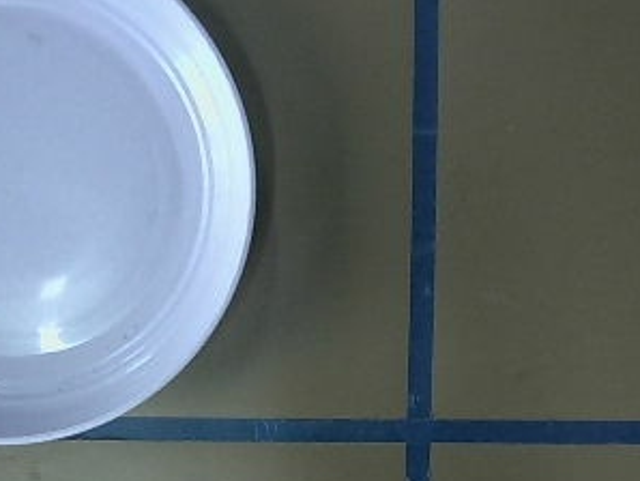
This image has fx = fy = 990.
Can you tell how far the spot at 239,224 is from the camera in centimetres? 38.1 centimetres
does the spot at 267,447 exceed 20 centimetres in distance from the camera
Reply YES or NO. YES
Measure the straight-line distance from the spot at 342,439 to the spot at 239,224. In centimetres, please. 10.1 centimetres
For this image, determine the depth of the spot at 106,123. In centimetres, please. 39.8 centimetres
